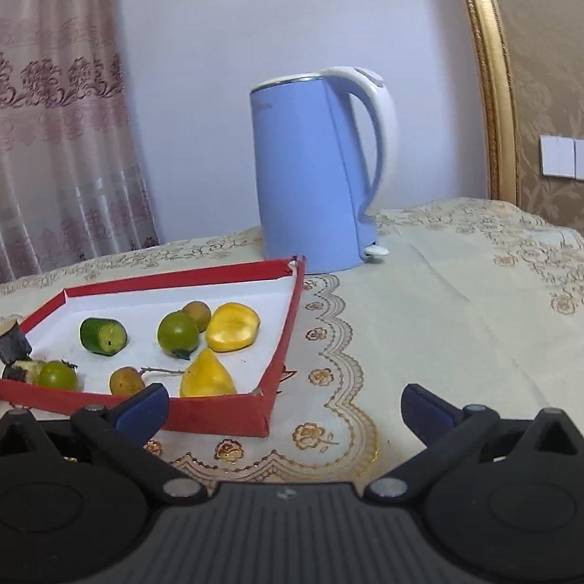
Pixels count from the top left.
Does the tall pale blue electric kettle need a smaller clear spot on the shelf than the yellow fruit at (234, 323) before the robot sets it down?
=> no
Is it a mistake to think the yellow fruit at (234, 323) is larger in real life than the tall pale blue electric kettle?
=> yes
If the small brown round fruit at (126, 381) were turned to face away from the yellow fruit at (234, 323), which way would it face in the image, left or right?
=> left
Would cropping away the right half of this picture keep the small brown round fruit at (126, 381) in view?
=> yes
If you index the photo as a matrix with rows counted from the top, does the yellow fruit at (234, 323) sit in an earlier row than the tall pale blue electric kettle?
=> no
